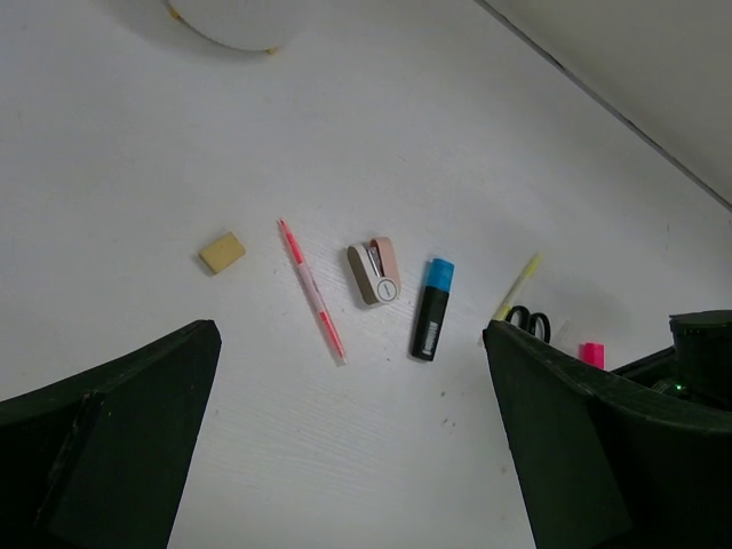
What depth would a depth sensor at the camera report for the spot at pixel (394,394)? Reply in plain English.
433 mm.

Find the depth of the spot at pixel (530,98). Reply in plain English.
The camera is 591 mm from the spot at pixel (530,98).

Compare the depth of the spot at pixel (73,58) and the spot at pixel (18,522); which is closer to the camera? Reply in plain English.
It's the spot at pixel (18,522).

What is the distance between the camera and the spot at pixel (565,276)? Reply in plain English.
Roughly 559 mm from the viewpoint.

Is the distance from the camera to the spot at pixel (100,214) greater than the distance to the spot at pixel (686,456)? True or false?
True.

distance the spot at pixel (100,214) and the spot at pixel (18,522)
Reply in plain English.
Straight line: 339 mm.

